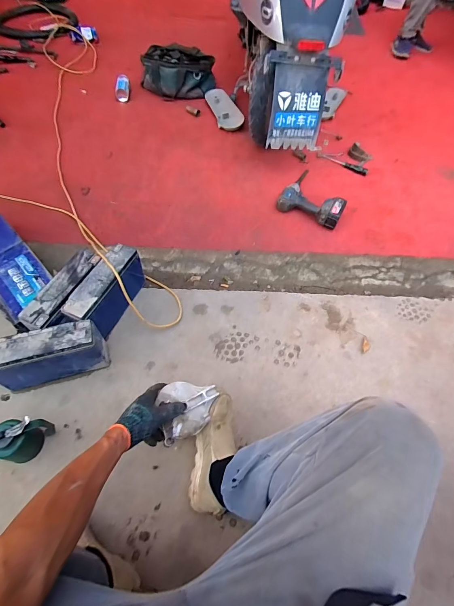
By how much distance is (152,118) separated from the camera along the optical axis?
5.058ft

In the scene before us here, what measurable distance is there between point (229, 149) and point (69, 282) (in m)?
0.973

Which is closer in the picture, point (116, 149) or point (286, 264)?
point (286, 264)

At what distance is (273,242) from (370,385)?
0.622 metres

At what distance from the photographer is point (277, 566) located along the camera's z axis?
1.250 feet

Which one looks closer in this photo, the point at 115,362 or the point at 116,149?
the point at 115,362

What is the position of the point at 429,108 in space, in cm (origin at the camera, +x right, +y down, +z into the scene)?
(122.6, -117.2, 185.5)

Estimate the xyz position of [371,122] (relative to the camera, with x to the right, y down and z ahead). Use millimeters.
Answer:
(780, -975, 1660)

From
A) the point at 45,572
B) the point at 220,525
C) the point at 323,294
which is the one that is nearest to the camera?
the point at 45,572

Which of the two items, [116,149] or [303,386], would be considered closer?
[303,386]

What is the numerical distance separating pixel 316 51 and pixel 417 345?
41.17 inches

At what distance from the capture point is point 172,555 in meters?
0.719

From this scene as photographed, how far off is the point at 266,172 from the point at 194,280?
0.688 meters

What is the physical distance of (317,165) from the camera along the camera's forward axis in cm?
137.4

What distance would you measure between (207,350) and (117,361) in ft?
0.931

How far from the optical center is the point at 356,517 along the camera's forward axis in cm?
38.3

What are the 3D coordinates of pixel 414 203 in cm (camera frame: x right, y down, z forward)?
(80.9, -42.6, 132.1)

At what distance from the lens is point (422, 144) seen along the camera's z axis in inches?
63.84

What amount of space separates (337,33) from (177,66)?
33.55 inches

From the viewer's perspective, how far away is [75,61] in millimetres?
1739

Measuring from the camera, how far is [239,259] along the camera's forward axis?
3.805 ft

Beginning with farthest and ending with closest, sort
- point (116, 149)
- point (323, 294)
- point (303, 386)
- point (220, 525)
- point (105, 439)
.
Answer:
point (116, 149)
point (323, 294)
point (303, 386)
point (220, 525)
point (105, 439)

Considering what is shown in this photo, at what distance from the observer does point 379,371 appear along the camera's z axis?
974mm
